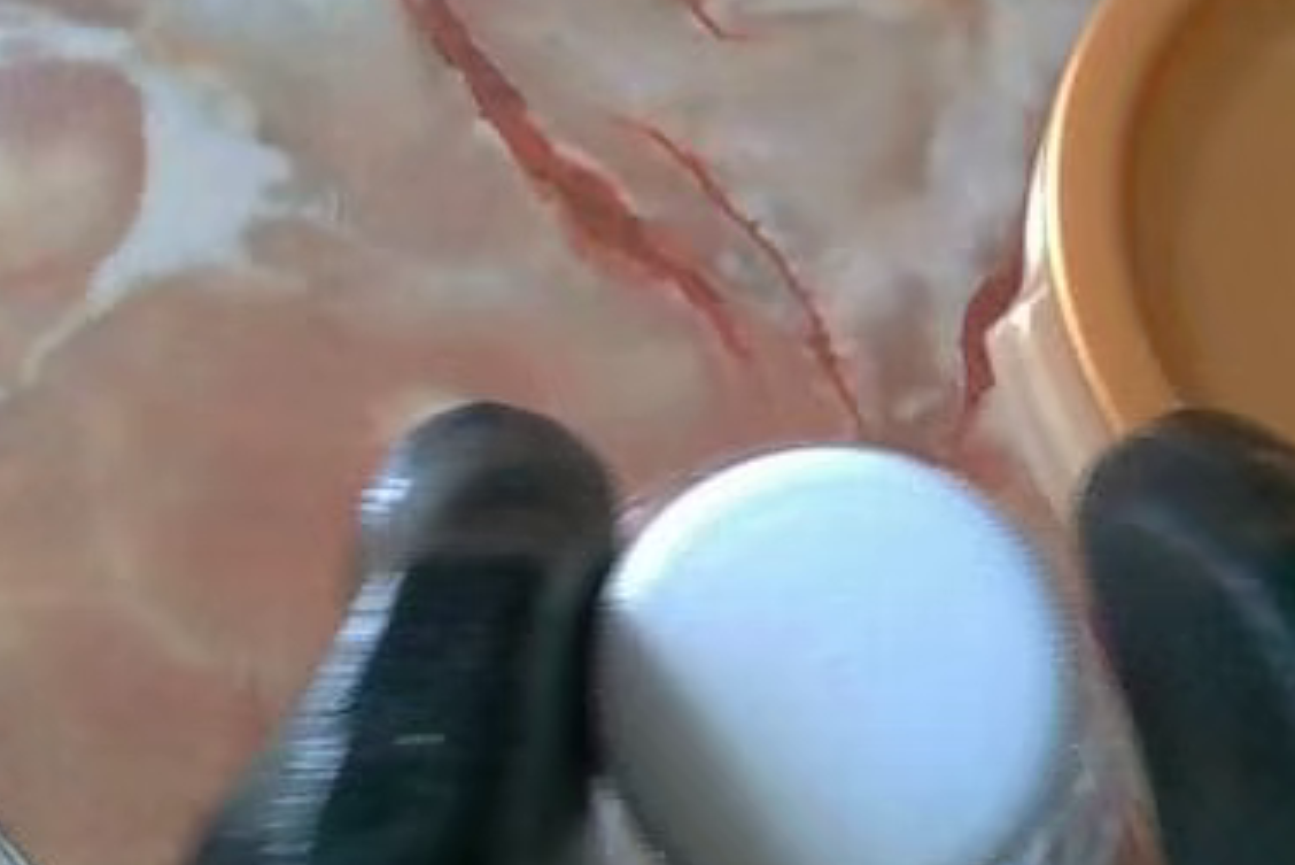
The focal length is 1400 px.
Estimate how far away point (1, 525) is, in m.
0.225
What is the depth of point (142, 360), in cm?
23.5
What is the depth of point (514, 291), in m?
0.239
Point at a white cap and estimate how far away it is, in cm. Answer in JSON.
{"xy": [835, 639], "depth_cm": 7.9}
